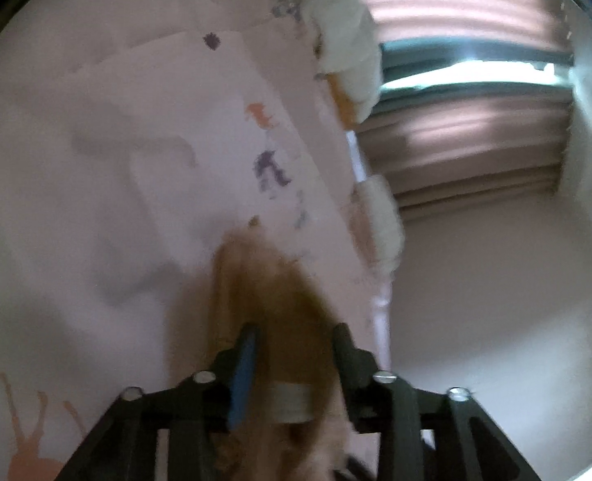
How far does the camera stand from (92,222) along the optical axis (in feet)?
0.22

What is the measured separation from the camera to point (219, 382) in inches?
2.79

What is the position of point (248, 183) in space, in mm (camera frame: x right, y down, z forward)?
(-37, -45, 193)

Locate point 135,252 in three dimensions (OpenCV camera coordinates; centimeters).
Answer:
(-6.1, 0.3, 8.3)

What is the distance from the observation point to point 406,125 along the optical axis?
119.1cm

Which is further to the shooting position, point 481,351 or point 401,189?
point 401,189

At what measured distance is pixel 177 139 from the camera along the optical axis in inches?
4.77

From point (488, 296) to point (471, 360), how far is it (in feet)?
1.28

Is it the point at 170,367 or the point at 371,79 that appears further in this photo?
the point at 371,79

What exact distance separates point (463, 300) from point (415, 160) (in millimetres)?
882

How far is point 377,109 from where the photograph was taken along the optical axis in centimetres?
112.5

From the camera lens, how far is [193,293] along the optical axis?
109 millimetres

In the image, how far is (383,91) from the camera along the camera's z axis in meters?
1.05

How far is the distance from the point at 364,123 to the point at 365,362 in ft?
4.36

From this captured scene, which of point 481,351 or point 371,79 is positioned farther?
point 481,351

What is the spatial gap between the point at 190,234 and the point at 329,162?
458 mm

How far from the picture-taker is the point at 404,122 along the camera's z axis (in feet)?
3.85
